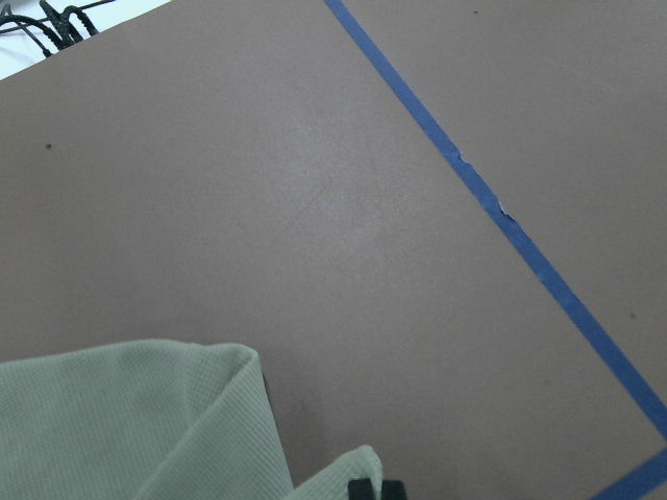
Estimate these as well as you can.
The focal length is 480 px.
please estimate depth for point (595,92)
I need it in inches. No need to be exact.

11 inches

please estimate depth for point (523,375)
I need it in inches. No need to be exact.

9 inches

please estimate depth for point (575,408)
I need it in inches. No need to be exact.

9 inches

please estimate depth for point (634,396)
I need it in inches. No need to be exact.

9 inches

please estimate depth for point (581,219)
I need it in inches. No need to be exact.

10 inches

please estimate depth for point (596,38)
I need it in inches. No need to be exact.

12 inches

